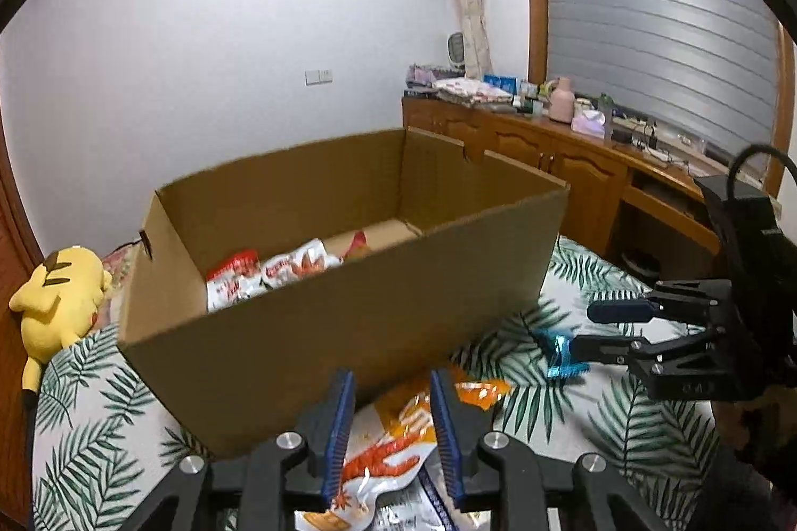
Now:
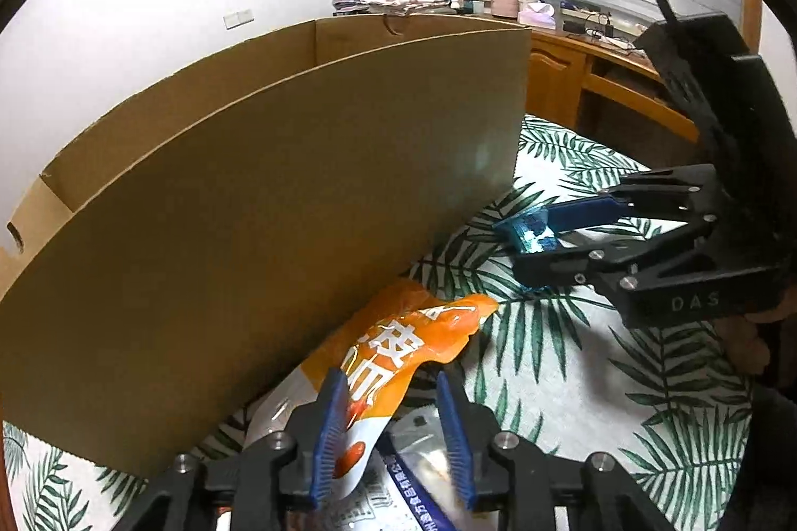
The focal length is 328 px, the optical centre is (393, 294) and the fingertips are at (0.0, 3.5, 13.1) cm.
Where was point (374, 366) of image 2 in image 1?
[426, 413]
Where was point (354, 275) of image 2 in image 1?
[410, 347]
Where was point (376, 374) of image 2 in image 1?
[425, 415]
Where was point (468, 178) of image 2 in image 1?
[504, 294]
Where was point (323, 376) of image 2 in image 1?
[387, 413]
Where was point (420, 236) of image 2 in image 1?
[462, 328]
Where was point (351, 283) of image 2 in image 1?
[407, 353]
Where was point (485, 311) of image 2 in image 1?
[502, 390]
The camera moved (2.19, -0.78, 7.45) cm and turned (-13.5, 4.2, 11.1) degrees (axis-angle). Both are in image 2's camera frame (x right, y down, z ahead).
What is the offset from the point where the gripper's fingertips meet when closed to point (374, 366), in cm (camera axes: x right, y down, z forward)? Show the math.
Match in image 1: (426, 413)
Lens distortion: too large to triangulate
Depth ≈ 13.1 cm
Right of the camera = (x - centre x) × depth / focal length = (374 - 393) × 13.1 / 328 = -0.8 cm
Down from the camera = (y - centre y) × depth / focal length = (366 - 294) × 13.1 / 328 = 2.9 cm
Offset = (right, down, depth) - fingertips = (-0.8, 2.9, 13.1) - (0.0, 3.5, 13.1) = (-0.8, -0.6, 0.0) cm
Would closing now pinch that exact spot? yes
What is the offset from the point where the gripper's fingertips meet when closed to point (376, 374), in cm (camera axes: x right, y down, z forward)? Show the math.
Match in image 1: (425, 415)
Lens distortion: too large to triangulate
Depth ≈ 12.8 cm
Right of the camera = (x - centre x) × depth / focal length = (376 - 393) × 12.8 / 328 = -0.7 cm
Down from the camera = (y - centre y) × depth / focal length = (374 - 294) × 12.8 / 328 = 3.1 cm
Offset = (right, down, depth) - fingertips = (-0.7, 3.1, 12.8) - (0.0, 3.5, 13.1) = (-0.7, -0.4, -0.3) cm
Would closing now pinch that exact spot? yes
